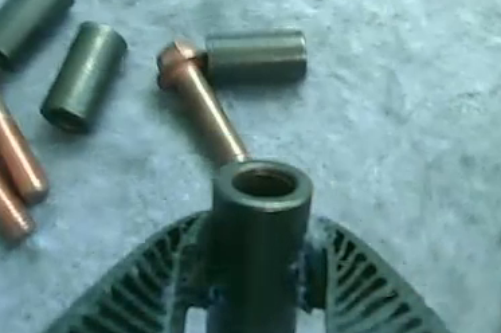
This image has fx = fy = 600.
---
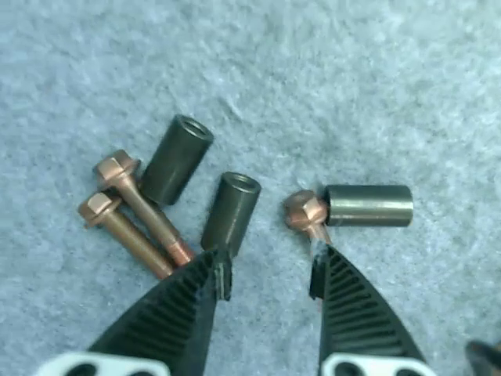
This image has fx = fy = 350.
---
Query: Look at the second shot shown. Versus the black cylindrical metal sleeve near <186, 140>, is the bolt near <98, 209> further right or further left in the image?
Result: left
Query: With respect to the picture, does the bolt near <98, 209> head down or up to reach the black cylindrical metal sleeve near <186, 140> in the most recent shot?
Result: up
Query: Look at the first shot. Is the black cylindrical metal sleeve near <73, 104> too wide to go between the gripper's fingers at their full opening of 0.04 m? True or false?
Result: False
